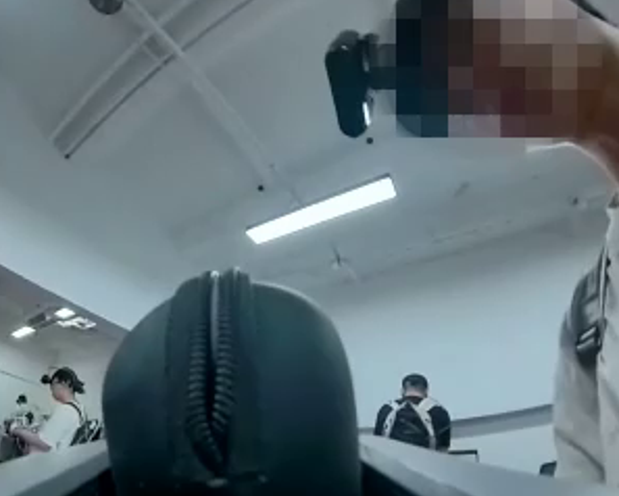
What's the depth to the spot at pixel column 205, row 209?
316 centimeters
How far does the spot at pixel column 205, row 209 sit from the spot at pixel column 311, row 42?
189 centimeters
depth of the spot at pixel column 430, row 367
295 centimeters
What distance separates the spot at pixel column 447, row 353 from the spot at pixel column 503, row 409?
74 centimeters
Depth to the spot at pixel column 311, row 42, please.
203 centimeters
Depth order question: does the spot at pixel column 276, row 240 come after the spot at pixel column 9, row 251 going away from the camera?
yep
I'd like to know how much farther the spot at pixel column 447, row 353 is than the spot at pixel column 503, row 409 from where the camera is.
47 centimeters
